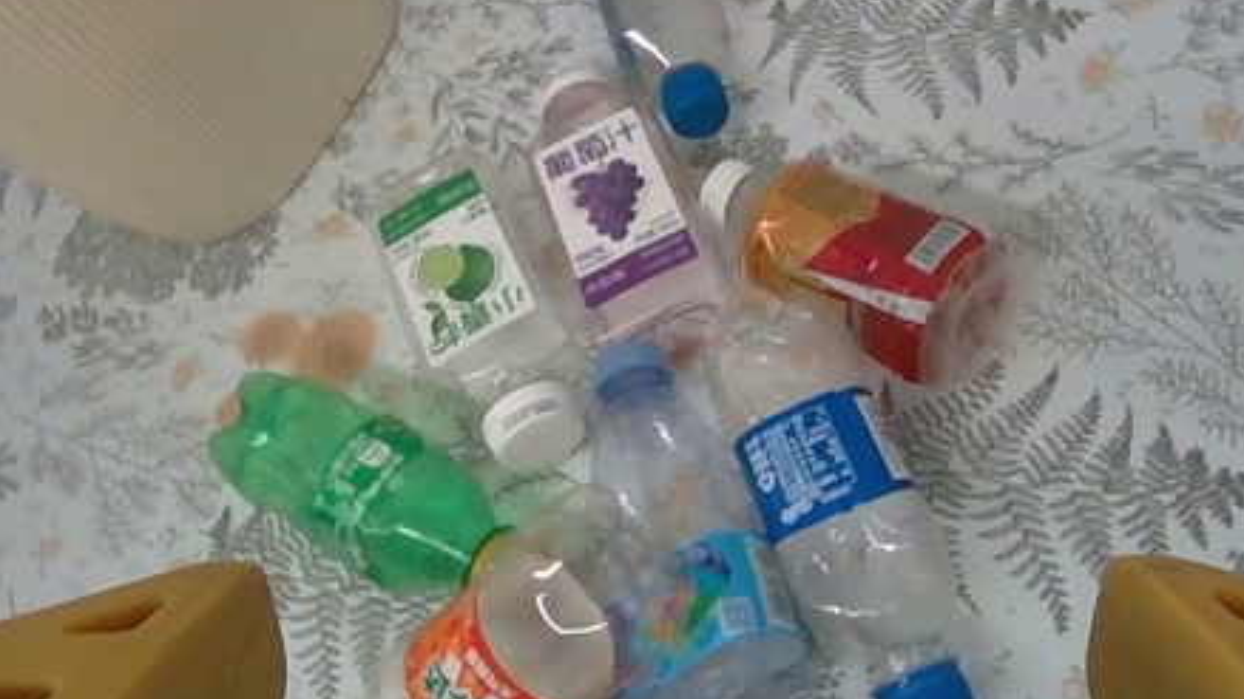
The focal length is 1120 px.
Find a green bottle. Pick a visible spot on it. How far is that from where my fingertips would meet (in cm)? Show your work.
Where the fingertips would meet: at (685, 616), depth ~ 9.4 cm
Green bottle: at (308, 453), depth ~ 44.8 cm
Ahead = object depth - fingertip depth = 44.8 - 9.4 = 35.4 cm
Right of the fingertips ~ -14.9 cm
Down from the fingertips ~ 6.4 cm
Total distance = sqrt(ahead**2 + right**2 + down**2) = sqrt(35.4**2 + (-14.9)**2 + 6.4**2) = 38.9 cm
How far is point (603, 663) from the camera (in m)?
0.35
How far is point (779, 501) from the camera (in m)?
0.39
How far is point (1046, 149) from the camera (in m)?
0.49
